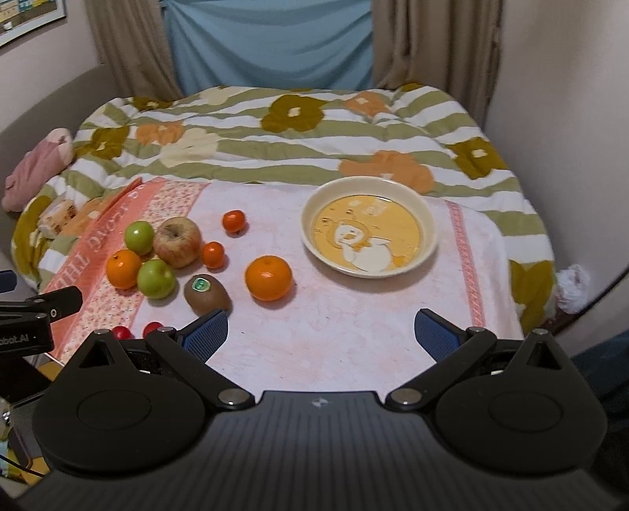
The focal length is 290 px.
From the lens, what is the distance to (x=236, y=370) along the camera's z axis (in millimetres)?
301

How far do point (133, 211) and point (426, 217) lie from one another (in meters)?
0.527

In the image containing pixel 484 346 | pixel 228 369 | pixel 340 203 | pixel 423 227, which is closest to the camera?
pixel 484 346

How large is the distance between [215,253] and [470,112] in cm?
149.2

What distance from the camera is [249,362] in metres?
0.308

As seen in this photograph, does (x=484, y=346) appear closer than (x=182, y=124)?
Yes

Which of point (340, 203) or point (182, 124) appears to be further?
point (182, 124)

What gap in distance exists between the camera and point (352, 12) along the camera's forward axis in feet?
3.758

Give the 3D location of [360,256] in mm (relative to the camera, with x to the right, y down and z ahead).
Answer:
(57, 16, 399)

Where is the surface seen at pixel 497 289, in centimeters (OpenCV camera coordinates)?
(24.1, 6.1, 33.8)

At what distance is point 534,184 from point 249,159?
1.086 metres

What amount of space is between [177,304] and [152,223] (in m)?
0.195

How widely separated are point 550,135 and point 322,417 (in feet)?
3.937

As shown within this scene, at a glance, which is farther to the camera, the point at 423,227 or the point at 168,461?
the point at 423,227

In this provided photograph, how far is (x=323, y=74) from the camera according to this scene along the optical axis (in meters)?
1.421

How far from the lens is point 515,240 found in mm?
614

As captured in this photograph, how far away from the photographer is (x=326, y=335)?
0.329 m

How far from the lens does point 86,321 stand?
332 millimetres

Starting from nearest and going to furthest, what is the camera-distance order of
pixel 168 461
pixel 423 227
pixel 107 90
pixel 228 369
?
pixel 168 461, pixel 228 369, pixel 423 227, pixel 107 90

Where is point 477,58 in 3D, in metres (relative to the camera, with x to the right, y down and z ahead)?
(0.785, -0.912, 1.071)

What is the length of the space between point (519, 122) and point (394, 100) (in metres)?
0.585

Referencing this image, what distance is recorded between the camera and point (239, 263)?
1.324ft

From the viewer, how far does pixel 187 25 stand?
1.180 metres
